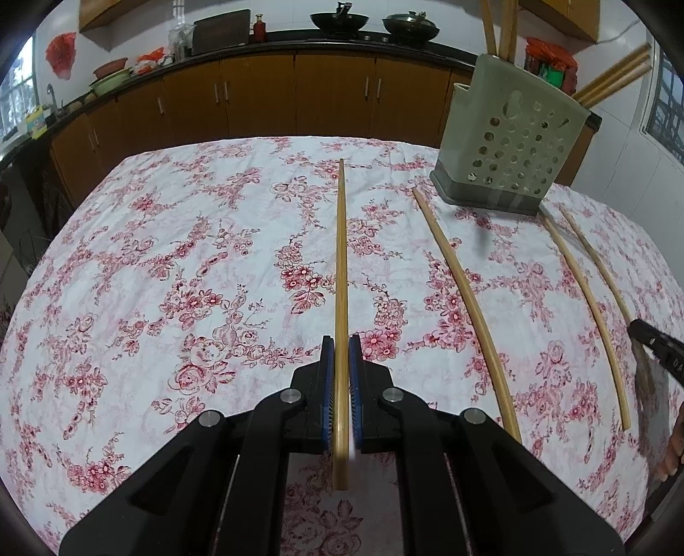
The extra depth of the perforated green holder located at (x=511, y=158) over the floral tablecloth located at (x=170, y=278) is 33 mm.
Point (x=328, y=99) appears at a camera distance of 1091 mm.
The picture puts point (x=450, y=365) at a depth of 129 mm.
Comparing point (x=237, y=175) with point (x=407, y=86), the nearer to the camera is point (x=237, y=175).
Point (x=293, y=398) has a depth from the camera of 76 mm.
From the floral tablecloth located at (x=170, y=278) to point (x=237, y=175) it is 133 mm.
